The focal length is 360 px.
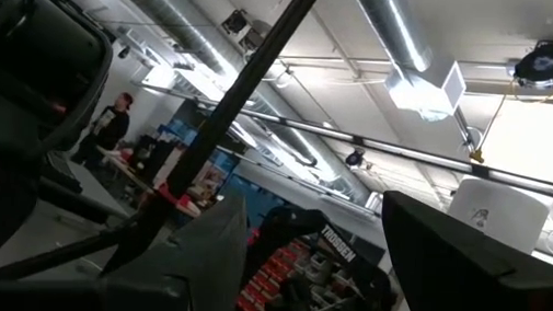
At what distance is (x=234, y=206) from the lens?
9.2cm

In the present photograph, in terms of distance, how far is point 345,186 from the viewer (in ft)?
18.057

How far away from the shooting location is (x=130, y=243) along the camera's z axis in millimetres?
632

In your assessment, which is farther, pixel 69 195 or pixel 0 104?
pixel 69 195

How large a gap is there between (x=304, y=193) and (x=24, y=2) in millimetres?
5342

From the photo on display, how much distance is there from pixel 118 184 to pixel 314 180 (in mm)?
2801

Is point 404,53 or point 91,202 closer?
point 91,202

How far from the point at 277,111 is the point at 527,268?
5209 mm

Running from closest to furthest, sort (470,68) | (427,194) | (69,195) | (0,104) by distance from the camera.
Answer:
(0,104) → (69,195) → (470,68) → (427,194)

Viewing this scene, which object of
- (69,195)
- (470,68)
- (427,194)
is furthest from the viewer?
(427,194)

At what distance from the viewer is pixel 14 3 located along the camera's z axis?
0.217 metres

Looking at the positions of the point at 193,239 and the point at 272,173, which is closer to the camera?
the point at 193,239

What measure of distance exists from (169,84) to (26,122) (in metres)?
5.367

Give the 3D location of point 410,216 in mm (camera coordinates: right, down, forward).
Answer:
(33, 15, 87)

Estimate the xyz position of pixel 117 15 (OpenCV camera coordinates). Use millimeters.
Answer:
(-2231, -1967, 4958)

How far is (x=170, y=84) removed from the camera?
528.5 cm

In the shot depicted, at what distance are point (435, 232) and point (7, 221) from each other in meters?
0.236

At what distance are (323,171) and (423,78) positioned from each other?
2.897 m

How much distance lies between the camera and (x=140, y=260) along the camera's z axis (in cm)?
6.3

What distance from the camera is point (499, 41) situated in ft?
8.279

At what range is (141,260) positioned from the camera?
65 millimetres

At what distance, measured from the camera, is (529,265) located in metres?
0.062

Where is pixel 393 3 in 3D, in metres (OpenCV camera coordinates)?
(0.758, -0.981, 2.233)
